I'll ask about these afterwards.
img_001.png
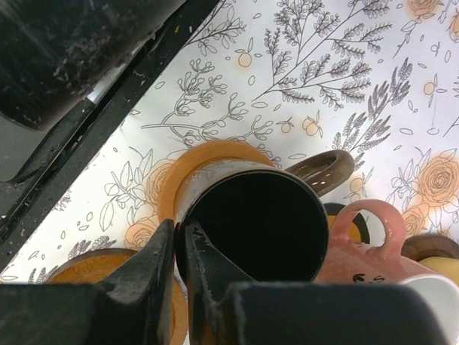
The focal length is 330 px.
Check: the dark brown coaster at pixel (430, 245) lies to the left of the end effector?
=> no
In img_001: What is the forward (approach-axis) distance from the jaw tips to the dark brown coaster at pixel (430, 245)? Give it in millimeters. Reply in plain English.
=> About 52 mm along the axis.
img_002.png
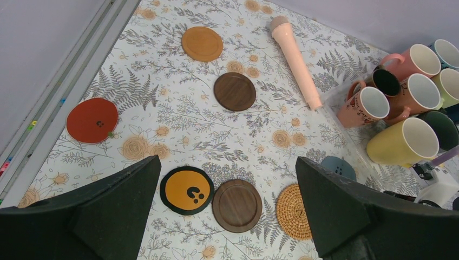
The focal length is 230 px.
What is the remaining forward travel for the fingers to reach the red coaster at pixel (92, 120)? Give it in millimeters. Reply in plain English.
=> 191 mm forward.
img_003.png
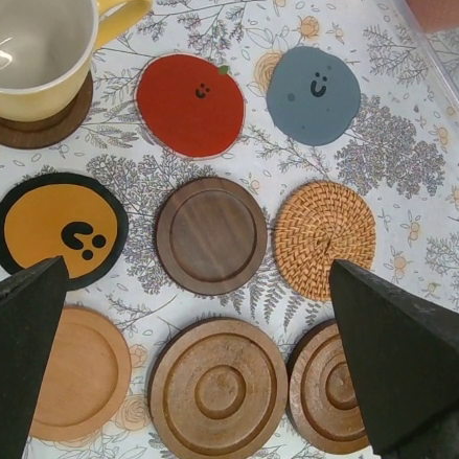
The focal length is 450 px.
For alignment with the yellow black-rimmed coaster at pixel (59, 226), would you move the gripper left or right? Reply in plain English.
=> Confirmed: left.
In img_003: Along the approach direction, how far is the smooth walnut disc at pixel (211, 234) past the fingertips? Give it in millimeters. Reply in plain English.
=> Approx. 125 mm.
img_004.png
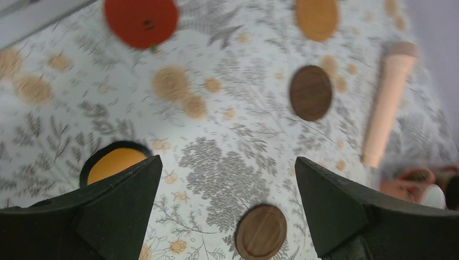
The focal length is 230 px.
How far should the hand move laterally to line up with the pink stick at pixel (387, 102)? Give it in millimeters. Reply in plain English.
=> It comes to 284 mm right.
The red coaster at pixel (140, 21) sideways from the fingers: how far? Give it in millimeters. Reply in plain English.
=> Probably 105 mm left.
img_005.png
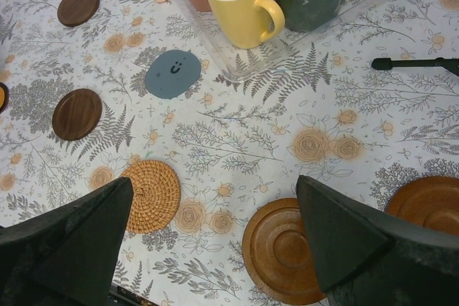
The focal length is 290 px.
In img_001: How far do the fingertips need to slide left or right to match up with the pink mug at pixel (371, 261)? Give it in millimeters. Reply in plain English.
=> Estimate: 109 mm right.
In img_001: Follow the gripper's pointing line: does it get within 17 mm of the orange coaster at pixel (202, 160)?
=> no
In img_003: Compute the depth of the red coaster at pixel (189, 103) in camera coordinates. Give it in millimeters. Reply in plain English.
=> I'd say 344 mm.
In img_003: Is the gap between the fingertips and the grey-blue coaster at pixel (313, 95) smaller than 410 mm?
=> yes
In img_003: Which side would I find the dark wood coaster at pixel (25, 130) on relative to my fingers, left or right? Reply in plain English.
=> Left.
